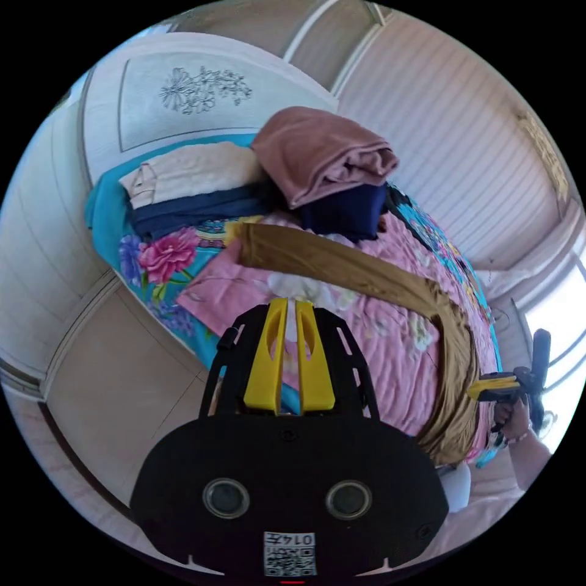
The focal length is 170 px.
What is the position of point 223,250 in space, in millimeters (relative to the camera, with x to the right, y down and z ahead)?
(-143, -94, 311)

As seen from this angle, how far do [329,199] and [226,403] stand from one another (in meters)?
0.418

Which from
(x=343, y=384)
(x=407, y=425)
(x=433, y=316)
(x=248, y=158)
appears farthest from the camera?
(x=433, y=316)

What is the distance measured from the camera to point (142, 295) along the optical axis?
277mm

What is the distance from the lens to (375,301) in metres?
0.386

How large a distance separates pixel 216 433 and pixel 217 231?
372 millimetres

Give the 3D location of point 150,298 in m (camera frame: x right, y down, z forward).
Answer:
(-0.297, 0.000, 0.275)

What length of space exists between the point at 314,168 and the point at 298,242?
16.0 cm

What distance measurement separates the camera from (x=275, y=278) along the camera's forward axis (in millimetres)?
318

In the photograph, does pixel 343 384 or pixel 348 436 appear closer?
pixel 348 436

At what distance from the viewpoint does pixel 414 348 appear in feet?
1.222

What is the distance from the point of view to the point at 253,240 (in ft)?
1.099

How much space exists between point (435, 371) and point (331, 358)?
51.6 cm

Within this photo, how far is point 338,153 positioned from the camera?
254mm

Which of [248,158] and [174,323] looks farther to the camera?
[248,158]

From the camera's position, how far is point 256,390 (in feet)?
0.209

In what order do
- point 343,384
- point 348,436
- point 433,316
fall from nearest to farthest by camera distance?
point 348,436, point 343,384, point 433,316

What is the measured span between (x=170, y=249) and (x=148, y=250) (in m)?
0.056

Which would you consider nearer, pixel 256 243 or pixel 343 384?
pixel 343 384

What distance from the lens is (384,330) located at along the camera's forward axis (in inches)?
14.21

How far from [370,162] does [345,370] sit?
393mm

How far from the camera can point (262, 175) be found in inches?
14.72

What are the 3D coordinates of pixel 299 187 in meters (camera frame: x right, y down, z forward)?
(0.007, -0.229, 0.311)
